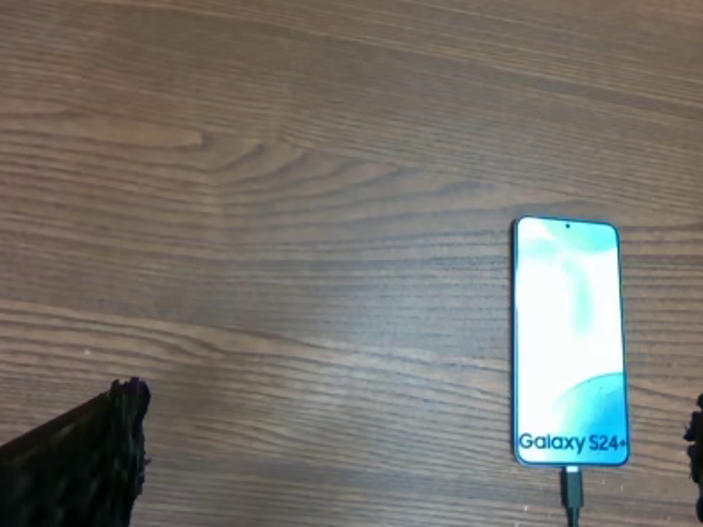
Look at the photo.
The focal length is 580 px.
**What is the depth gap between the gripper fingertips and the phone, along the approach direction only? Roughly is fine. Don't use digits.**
Two hundred eleven millimetres

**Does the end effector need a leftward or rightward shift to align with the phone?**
Right

